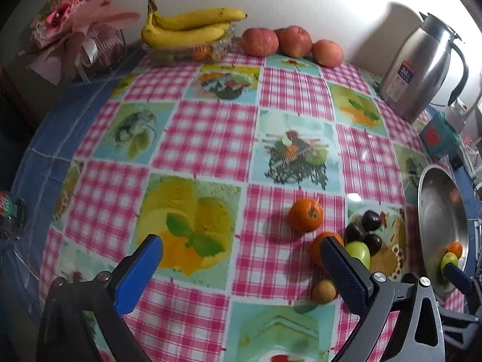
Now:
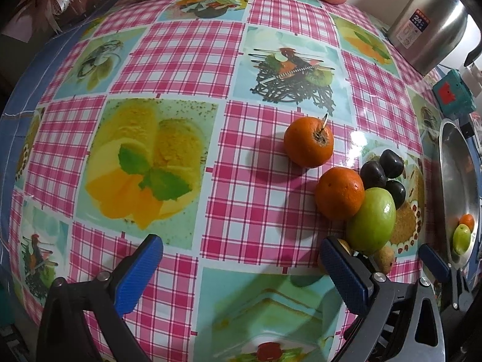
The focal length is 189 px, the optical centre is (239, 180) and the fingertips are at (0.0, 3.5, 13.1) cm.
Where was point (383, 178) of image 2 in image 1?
[362, 233]
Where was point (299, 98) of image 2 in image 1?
[300, 178]
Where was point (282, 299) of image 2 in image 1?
[288, 323]
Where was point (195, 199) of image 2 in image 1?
[228, 256]
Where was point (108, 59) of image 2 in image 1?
[144, 130]
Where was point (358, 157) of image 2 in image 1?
[345, 219]
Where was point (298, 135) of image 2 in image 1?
[298, 213]
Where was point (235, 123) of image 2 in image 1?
[254, 201]
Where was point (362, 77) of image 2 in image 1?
[352, 147]
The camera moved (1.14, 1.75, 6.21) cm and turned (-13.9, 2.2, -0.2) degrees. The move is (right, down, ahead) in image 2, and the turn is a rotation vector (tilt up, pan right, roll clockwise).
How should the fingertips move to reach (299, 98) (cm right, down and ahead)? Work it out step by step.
Match in image 1: (300, 178)
Lens distortion: too large to triangulate
Depth by eye ≈ 14.8 cm
Right of the camera ≈ 5.2 cm
Down from the camera ≈ -7.1 cm
Offset = (right, down, depth) - fingertips = (5.2, -7.1, 14.8) - (0.0, 3.5, 13.1) = (5.2, -10.6, 1.7) cm
Between the fingers? no
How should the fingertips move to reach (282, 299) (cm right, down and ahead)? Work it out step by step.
Match in image 1: (288, 323)
Lens distortion: too large to triangulate
Depth by eye ≈ 11.4 cm
Right of the camera ≈ 3.1 cm
Down from the camera ≈ 8.6 cm
Offset = (right, down, depth) - fingertips = (3.1, 8.6, 11.4) - (0.0, 3.5, 13.1) = (3.1, 5.1, -1.7) cm
Between the fingers? no
